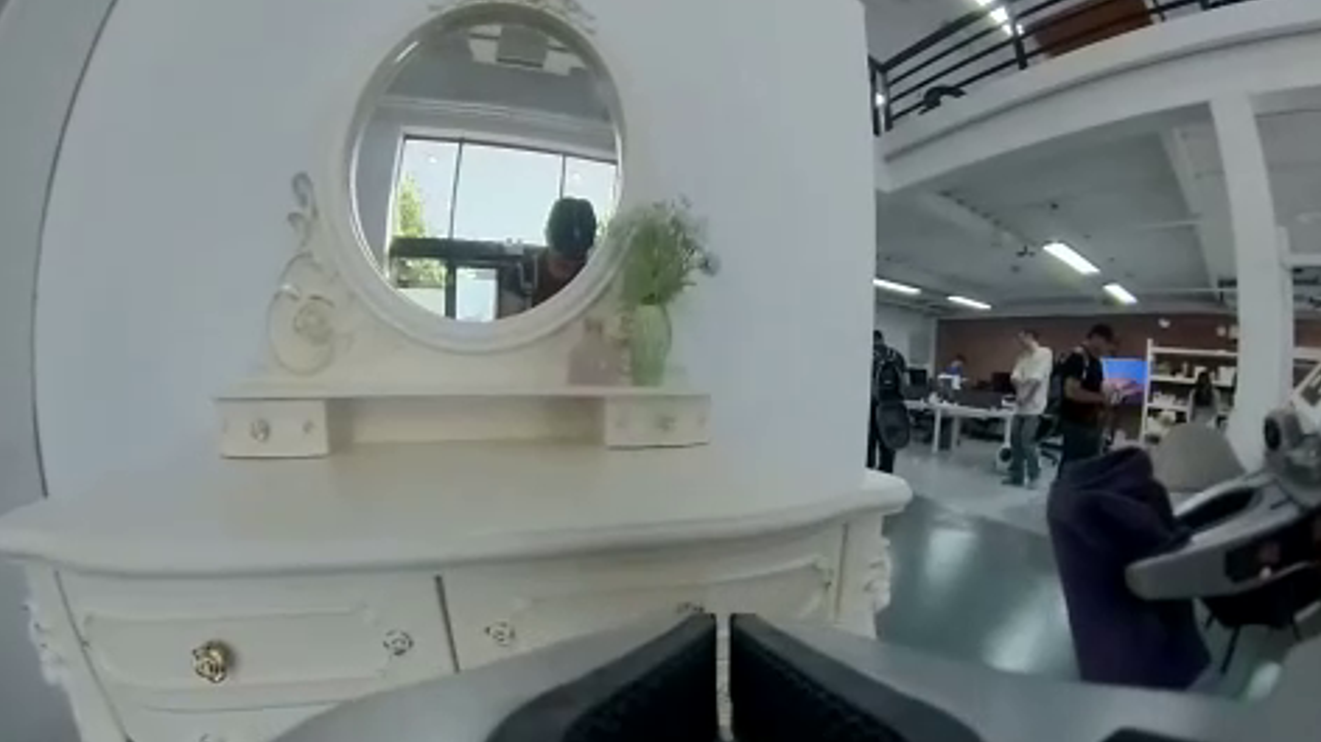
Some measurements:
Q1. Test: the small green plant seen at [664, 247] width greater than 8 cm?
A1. yes

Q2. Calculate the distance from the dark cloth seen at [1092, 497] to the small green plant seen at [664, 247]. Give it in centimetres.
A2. 61.4

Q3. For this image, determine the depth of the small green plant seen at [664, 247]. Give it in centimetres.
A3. 63.7

